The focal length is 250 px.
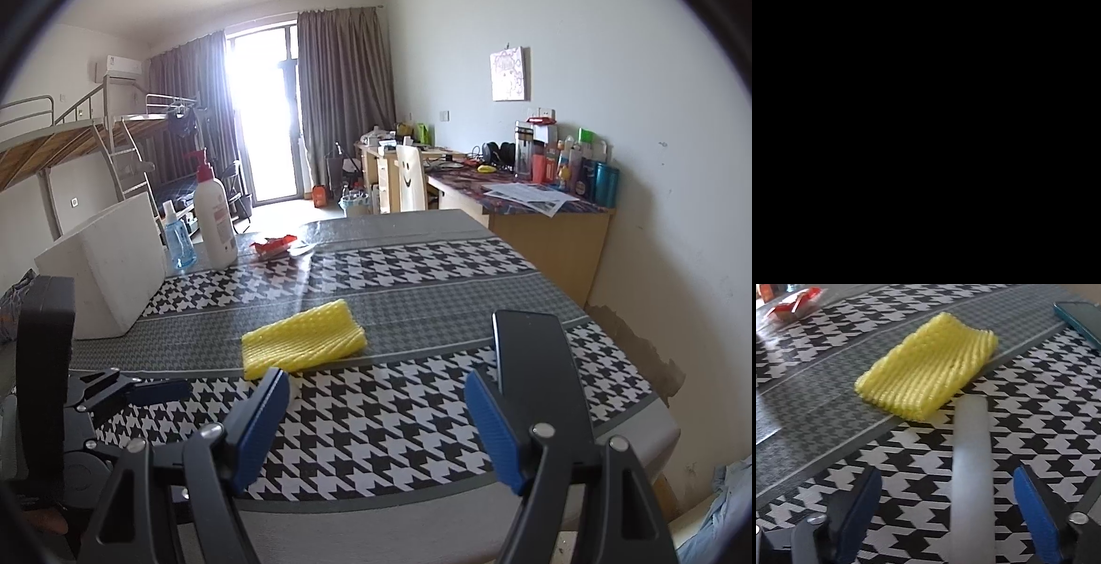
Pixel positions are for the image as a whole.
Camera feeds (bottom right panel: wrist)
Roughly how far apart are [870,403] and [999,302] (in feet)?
0.681

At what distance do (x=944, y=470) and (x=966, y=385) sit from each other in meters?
0.070

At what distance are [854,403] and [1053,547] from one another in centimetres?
15.2

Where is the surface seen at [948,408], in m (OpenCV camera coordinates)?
(0.013, -0.010, 0.164)

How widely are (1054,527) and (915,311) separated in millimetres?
252

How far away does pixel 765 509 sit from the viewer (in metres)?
0.123

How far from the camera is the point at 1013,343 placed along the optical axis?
0.209 meters

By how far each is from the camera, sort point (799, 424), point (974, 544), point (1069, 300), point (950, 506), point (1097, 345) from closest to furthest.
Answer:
point (974, 544) < point (950, 506) < point (799, 424) < point (1097, 345) < point (1069, 300)

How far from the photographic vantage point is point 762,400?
0.181 m

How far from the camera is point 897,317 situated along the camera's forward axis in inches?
9.78

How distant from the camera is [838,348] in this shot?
0.717 ft

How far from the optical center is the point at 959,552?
101 millimetres

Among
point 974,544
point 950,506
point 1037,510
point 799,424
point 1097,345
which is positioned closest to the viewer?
point 1037,510

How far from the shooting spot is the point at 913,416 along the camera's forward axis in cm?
14.5

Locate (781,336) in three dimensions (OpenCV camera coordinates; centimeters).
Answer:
(-18.0, -10.0, 24.7)

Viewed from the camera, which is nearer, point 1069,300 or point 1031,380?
point 1031,380

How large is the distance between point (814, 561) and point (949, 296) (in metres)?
0.301

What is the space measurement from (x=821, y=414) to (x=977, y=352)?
124mm

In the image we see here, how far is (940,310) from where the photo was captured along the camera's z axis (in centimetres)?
25.4

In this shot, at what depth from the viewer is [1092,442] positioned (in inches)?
5.49

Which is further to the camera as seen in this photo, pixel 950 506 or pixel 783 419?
pixel 783 419

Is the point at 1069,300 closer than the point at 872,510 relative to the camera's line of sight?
No

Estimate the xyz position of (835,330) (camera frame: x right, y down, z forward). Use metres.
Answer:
(-0.103, -0.100, 0.243)
